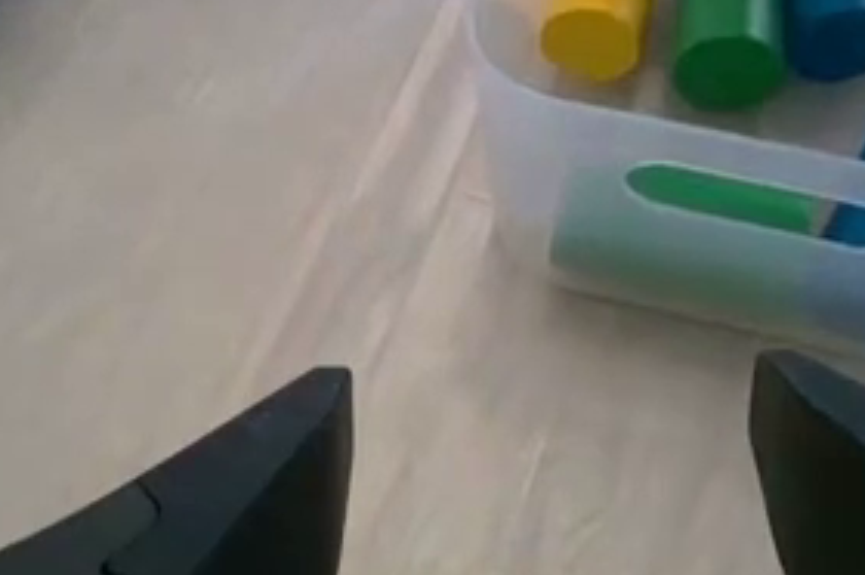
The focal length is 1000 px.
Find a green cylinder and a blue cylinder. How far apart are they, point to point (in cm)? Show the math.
Green cylinder: pixel (730, 66), depth ≈ 27.8 cm
Blue cylinder: pixel (838, 32), depth ≈ 28.4 cm
Difference in the image plane ≈ 3.4 cm
Depth difference = 28.4 - 27.8 = 0.6 cm
Straight-line distance = √(difference in the image plane² + depth difference²) = √(3.4² + 0.6²) = 3.5 cm
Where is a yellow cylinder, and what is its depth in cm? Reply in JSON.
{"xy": [597, 10], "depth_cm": 28.3}
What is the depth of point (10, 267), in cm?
27.7
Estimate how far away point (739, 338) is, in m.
0.259
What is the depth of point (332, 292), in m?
0.270
